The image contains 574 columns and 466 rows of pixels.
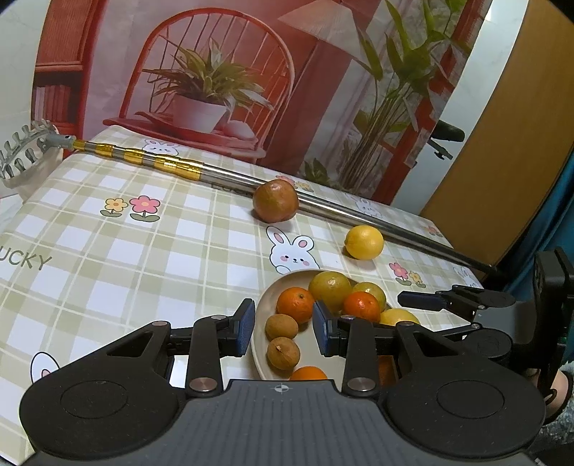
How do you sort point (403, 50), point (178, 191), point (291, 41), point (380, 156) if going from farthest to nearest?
point (380, 156), point (403, 50), point (291, 41), point (178, 191)

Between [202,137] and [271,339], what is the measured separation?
0.60 meters

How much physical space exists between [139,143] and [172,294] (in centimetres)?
35.5

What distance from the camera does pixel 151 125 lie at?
600 millimetres

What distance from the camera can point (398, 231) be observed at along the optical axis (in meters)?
0.51

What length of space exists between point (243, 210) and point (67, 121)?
1.994 feet

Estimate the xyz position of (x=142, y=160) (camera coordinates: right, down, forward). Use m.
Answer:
(-0.222, -0.130, 0.372)

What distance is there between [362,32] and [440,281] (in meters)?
0.65

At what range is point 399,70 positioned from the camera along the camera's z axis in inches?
24.15

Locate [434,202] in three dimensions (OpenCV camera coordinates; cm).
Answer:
(48.9, -12.6, 75.9)

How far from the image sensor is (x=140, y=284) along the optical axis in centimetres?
22.9

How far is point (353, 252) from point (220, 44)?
22.08 inches

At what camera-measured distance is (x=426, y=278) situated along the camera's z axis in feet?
1.49

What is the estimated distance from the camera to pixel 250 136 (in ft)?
2.27

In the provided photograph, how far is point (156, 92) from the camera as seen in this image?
54.6 cm

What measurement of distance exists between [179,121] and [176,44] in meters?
0.21

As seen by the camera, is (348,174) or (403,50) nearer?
(403,50)

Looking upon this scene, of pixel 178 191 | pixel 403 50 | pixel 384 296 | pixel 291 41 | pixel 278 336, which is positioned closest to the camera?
pixel 278 336

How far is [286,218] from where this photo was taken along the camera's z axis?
1.255ft

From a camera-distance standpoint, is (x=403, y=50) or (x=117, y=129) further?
(x=403, y=50)

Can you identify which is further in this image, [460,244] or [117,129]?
[460,244]

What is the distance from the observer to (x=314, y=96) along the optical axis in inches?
25.45

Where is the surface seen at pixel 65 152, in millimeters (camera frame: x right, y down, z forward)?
(-424, -174, 375)
